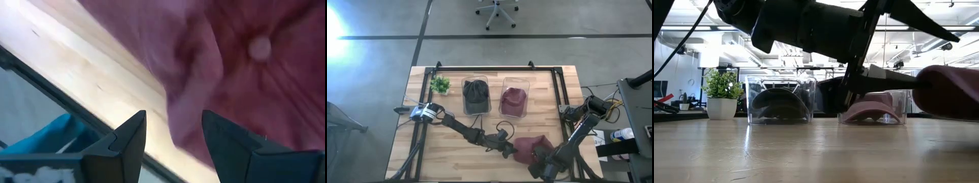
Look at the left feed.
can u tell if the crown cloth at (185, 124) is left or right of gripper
right
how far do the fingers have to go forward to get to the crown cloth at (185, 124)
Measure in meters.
0.036 m
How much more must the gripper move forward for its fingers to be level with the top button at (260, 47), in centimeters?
4.5 cm
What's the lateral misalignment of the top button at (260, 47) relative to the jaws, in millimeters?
71 mm to the right
